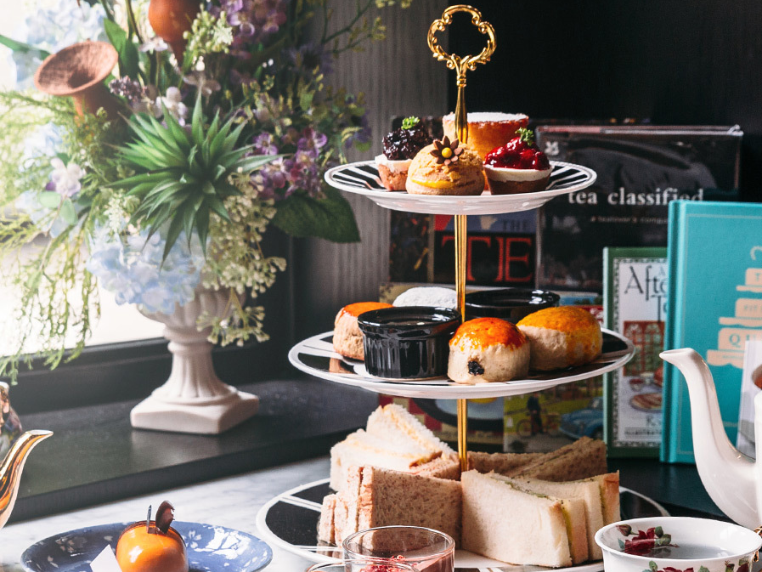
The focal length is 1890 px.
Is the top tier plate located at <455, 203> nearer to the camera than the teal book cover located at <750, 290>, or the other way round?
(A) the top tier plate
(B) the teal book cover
(A)
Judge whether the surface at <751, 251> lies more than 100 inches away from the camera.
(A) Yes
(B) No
(B)
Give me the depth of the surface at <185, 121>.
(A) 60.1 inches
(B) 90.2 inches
(A)
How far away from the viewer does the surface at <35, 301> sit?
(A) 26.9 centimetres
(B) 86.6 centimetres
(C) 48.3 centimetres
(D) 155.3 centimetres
(D)
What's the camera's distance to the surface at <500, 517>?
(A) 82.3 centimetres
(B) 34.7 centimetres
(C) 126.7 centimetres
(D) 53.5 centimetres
(C)
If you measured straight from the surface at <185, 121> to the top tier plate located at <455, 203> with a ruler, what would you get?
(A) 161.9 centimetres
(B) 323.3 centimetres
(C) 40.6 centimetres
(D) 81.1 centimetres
(C)
